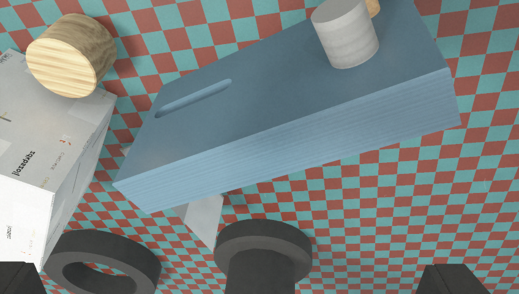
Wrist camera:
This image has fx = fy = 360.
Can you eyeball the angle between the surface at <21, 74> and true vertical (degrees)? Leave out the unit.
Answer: 0
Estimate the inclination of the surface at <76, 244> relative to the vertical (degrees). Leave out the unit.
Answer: 0
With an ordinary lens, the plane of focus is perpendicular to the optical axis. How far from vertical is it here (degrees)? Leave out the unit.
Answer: 46
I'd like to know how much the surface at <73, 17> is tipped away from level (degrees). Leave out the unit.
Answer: 90
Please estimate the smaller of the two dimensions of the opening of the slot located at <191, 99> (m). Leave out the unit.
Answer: 0.01
